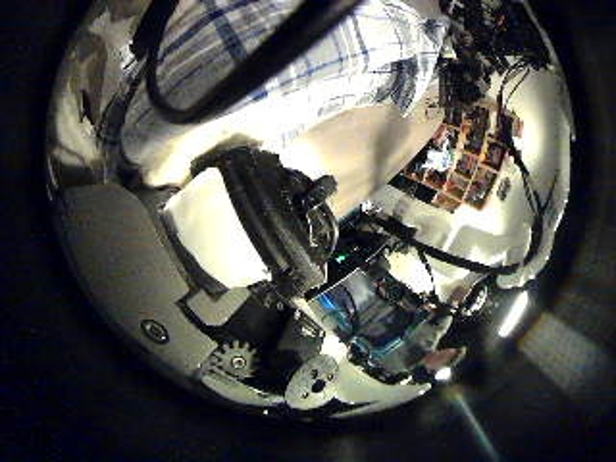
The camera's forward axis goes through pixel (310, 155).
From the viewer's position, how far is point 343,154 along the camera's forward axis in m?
0.258

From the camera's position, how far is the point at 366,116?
0.258 metres

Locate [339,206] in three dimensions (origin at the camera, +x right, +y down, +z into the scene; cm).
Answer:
(6.5, 11.3, 30.8)

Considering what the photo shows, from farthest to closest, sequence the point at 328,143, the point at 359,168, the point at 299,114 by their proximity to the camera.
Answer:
the point at 359,168
the point at 328,143
the point at 299,114

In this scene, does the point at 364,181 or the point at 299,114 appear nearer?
the point at 299,114

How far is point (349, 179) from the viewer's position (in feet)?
0.958

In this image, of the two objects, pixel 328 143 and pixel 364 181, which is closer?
pixel 328 143

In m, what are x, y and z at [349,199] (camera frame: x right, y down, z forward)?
(0.088, 0.099, 0.317)

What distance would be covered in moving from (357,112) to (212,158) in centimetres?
22.9

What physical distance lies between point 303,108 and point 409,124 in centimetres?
35.4

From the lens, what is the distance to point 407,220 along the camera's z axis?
15.16 inches

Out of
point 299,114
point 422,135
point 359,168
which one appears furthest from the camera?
point 422,135

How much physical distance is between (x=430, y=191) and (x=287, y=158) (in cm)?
292.0

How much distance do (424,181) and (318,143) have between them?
273.6 centimetres

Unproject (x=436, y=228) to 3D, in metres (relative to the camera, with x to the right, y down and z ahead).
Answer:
(0.370, 0.213, 0.311)

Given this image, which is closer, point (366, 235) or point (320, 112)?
point (320, 112)

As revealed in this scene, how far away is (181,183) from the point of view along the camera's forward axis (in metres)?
0.135

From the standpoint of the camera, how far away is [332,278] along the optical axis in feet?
1.263

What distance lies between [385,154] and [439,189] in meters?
2.430

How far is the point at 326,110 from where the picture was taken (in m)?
0.193

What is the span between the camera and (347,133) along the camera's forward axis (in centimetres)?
24.6

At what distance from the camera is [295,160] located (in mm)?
209

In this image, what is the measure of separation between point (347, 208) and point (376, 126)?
19.9cm
